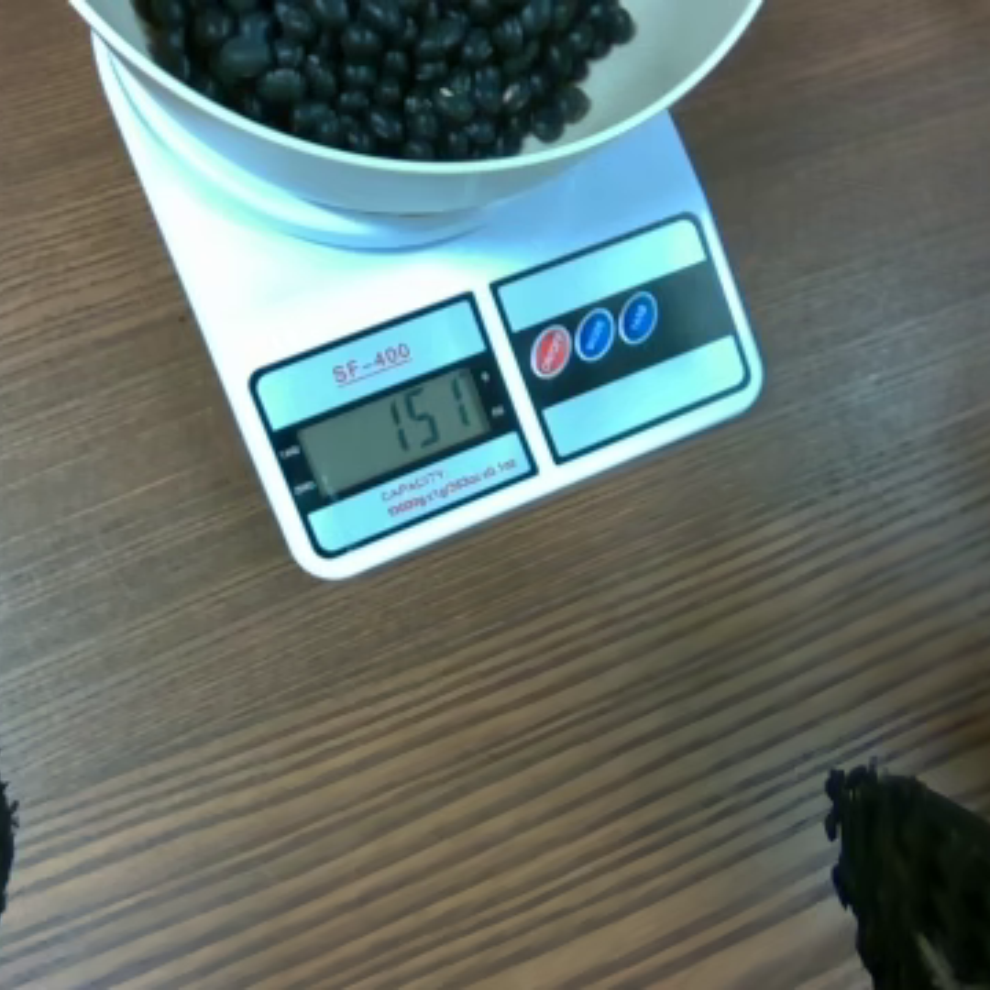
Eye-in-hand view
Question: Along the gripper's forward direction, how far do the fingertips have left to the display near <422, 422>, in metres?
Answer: 0.165

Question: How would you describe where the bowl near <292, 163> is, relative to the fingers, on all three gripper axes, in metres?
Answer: 0.030 left, 0.054 up, 0.116 forward

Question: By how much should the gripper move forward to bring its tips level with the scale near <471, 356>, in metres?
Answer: 0.175

